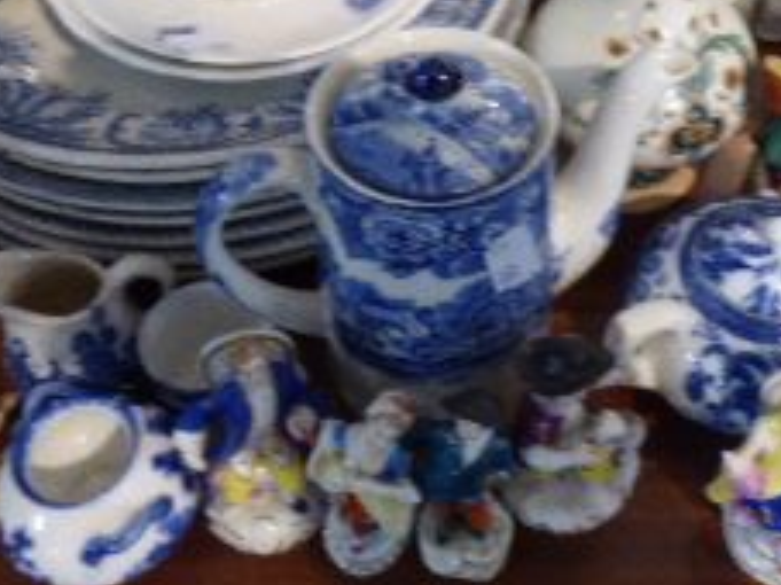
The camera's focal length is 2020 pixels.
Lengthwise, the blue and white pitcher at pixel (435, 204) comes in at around 17 centimeters.
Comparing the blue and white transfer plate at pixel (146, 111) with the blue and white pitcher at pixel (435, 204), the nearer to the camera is the blue and white pitcher.
